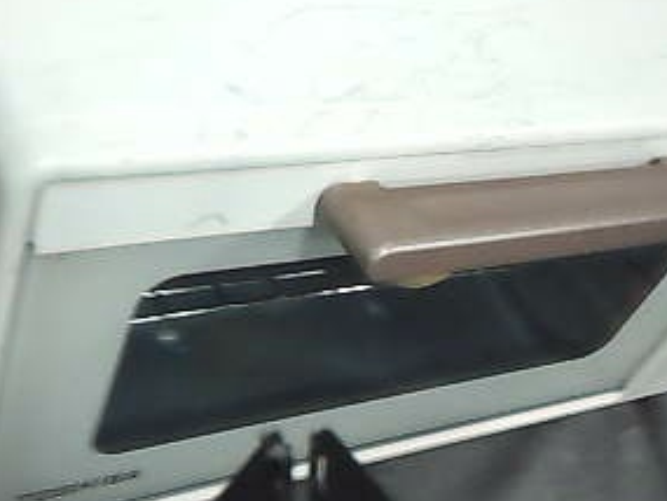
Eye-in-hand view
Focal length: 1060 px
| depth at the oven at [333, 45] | 296 mm |
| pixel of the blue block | blue block not found |
